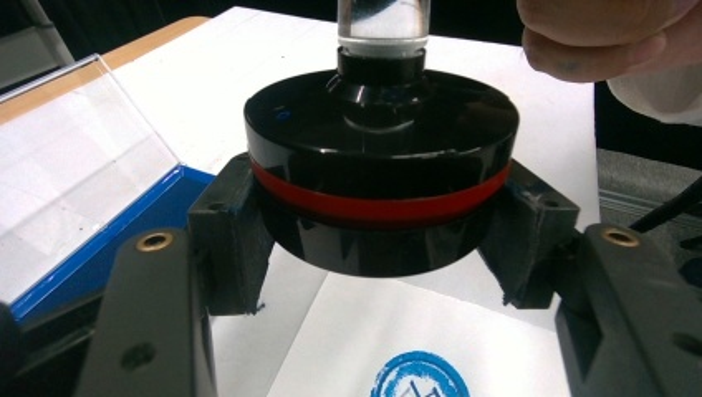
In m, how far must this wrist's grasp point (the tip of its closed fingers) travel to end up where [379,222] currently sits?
0.038

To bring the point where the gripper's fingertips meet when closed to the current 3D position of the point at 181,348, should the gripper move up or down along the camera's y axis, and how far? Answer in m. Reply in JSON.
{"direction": "down", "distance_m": 0.025}

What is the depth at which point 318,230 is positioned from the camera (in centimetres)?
7.5

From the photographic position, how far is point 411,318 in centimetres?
19.0

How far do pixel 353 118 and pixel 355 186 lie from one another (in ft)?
0.056

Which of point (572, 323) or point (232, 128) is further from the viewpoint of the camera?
point (232, 128)

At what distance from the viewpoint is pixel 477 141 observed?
0.070 meters

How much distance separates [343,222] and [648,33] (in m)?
0.116

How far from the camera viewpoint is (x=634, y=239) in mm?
68

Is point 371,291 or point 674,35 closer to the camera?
point 674,35

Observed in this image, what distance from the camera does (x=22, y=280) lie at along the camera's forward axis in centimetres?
21.0

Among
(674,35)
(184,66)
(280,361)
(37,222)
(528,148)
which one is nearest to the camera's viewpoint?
(674,35)

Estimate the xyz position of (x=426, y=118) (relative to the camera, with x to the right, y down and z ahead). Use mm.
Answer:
(16, -17, 77)

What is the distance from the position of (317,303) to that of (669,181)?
136.6cm

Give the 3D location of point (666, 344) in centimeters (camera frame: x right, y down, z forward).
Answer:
(4.3, 2.0, 4.9)

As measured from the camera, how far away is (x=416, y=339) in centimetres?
18.2

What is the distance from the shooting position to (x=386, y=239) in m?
0.072

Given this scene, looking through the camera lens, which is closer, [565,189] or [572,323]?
[572,323]

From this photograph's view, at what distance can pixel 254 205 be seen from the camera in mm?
84

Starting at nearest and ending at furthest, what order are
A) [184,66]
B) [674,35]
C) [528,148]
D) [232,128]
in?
[674,35] → [528,148] → [232,128] → [184,66]

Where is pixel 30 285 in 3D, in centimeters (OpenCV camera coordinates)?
(-18.6, 5.0, 20.7)

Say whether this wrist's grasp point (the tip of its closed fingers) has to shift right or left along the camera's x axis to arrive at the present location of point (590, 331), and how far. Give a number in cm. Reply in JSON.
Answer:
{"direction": "right", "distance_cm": 3.9}

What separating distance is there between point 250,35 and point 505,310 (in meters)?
0.457

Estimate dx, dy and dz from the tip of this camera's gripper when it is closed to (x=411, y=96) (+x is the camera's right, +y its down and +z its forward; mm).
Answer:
(9, -19, -26)

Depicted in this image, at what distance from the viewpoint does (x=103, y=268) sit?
198 millimetres

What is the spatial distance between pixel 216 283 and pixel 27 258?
8.83 inches

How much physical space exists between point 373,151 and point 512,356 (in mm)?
158
